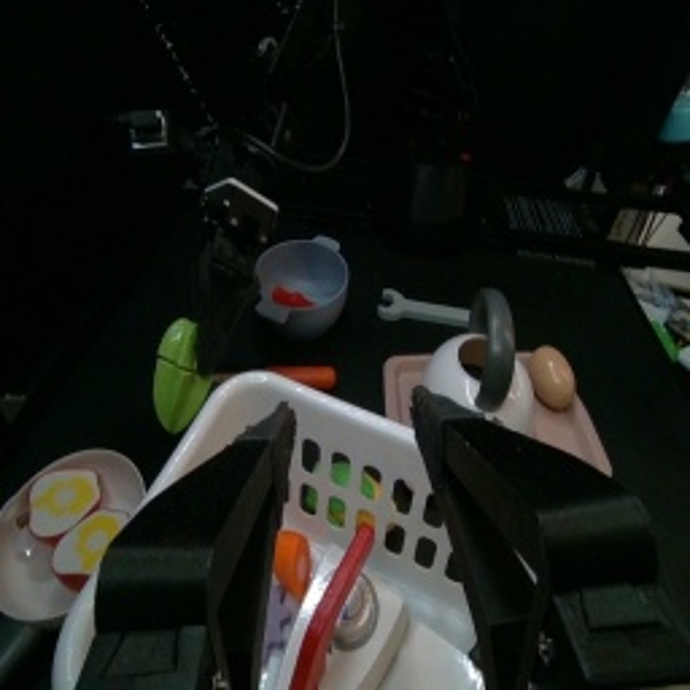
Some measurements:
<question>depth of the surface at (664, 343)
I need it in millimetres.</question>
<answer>516</answer>
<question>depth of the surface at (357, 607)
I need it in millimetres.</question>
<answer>266</answer>
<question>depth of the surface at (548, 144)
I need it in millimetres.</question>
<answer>712</answer>
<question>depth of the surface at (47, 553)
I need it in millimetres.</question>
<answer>314</answer>
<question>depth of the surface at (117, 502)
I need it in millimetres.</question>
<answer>343</answer>
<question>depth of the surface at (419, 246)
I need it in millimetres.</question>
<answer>611</answer>
